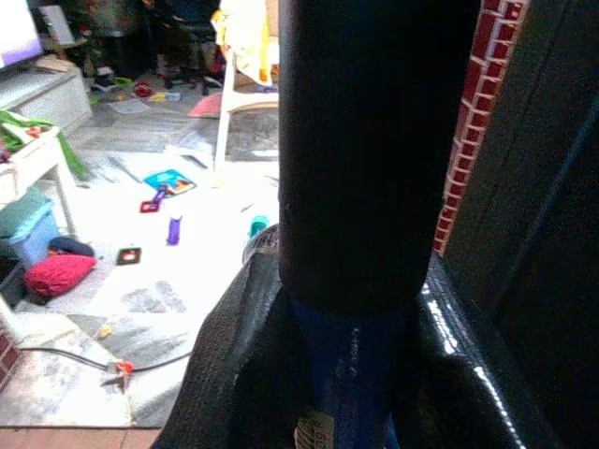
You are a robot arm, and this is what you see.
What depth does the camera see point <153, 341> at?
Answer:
39.4 in
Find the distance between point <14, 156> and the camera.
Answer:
37.8 in
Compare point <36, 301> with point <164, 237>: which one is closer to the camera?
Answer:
point <36, 301>
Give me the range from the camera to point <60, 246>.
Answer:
47.7 in
